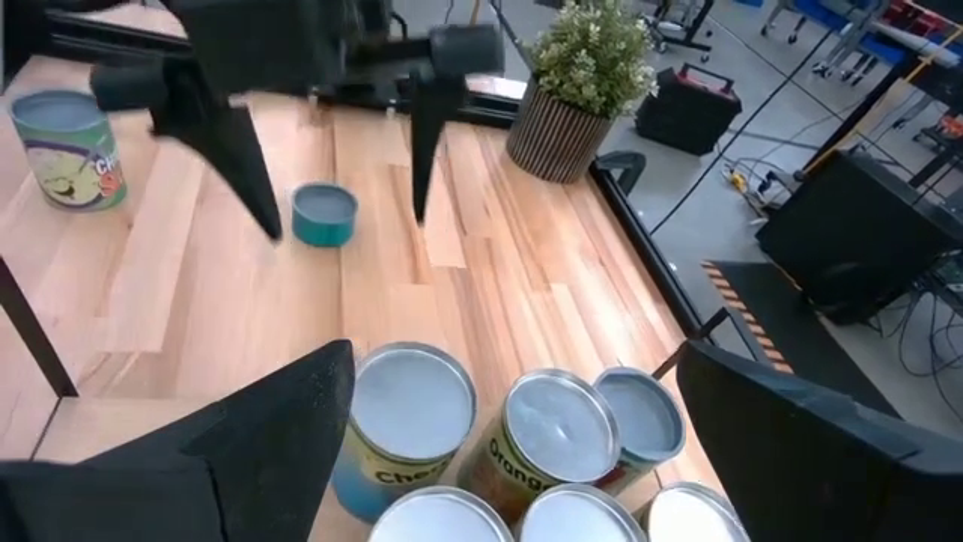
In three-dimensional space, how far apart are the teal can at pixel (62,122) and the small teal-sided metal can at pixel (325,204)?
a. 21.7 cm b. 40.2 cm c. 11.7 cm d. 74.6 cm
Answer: a. 21.7 cm
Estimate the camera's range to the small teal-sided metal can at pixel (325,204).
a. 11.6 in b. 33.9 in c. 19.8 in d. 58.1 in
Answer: c. 19.8 in
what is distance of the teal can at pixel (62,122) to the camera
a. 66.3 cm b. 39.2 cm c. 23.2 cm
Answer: b. 39.2 cm
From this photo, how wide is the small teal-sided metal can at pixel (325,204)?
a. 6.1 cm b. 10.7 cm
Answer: a. 6.1 cm
